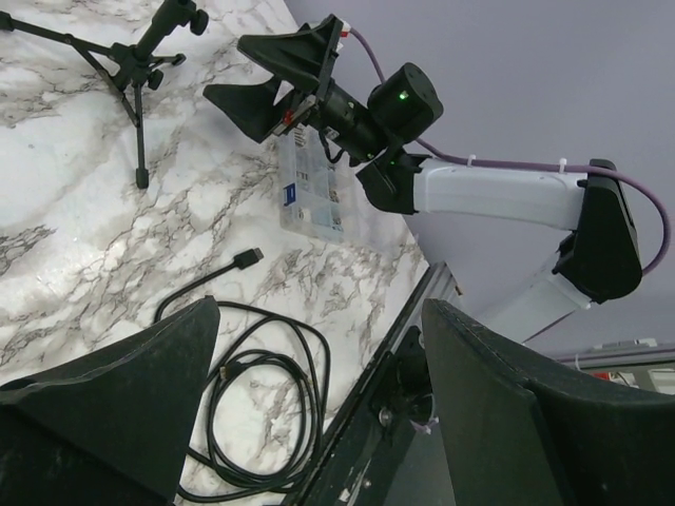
Who's closer to the camera, point column 391, row 172 or point column 540, row 127?
point column 391, row 172

Figure out whether point column 506, row 182 or point column 273, row 198 is nearer the camera.
point column 506, row 182

How far would I have to move to get from point column 439, row 84 to point column 78, row 167 in a straight line, in m?
0.577 meters

